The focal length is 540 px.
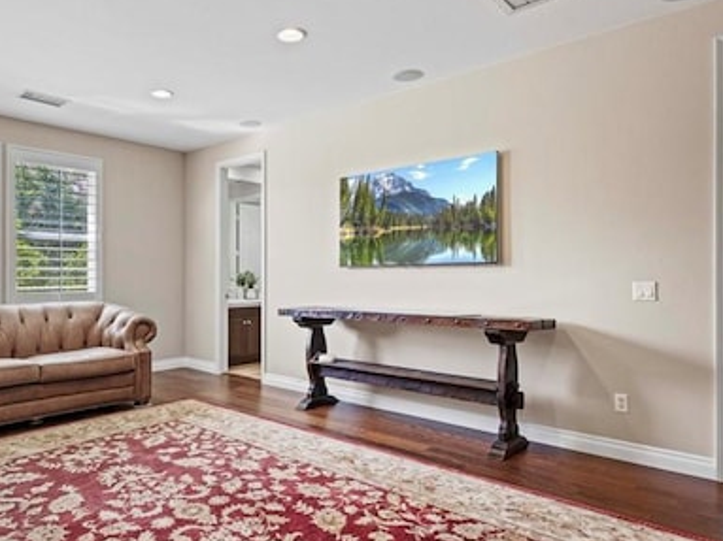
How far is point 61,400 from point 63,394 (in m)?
0.04

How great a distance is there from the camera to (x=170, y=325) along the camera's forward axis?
20.4 feet

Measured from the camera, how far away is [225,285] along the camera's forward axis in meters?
5.98

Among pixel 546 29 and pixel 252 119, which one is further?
pixel 252 119

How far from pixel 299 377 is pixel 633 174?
3.17 m

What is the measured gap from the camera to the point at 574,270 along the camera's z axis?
371cm

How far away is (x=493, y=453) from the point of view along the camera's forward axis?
11.3 feet

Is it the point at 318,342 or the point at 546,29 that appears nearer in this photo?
the point at 546,29

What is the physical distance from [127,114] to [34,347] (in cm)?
227

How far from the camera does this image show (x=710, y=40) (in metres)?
3.28

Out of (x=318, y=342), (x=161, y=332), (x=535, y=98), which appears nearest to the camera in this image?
(x=535, y=98)

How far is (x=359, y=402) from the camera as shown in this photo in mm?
4659

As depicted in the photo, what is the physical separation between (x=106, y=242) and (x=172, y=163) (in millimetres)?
1315

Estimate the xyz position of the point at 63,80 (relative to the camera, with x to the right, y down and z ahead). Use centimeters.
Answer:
(-230, -147, 390)

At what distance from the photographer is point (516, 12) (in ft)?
10.7

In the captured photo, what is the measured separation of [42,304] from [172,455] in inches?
98.9

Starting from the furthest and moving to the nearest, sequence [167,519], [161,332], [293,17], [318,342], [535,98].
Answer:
[161,332]
[318,342]
[535,98]
[293,17]
[167,519]

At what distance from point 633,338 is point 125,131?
484 centimetres

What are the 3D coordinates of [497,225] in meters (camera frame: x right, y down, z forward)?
(0.93, -0.32, 4.00)

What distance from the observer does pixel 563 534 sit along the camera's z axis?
7.80 ft

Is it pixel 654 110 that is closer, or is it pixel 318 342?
pixel 654 110

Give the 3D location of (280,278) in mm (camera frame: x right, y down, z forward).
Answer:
(-829, 78, 5314)

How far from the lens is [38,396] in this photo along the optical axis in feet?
11.9
